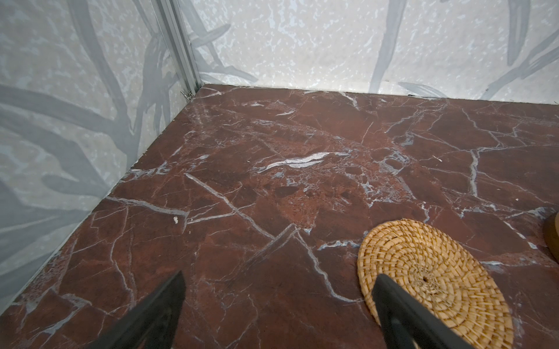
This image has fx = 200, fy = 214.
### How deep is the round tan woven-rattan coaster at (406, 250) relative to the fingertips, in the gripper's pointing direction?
0.065 metres from the fingertips.

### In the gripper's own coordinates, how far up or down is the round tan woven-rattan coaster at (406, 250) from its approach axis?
Move the gripper 0.048 metres down.

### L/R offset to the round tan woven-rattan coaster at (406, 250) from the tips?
Something like 0.116 metres to the right.

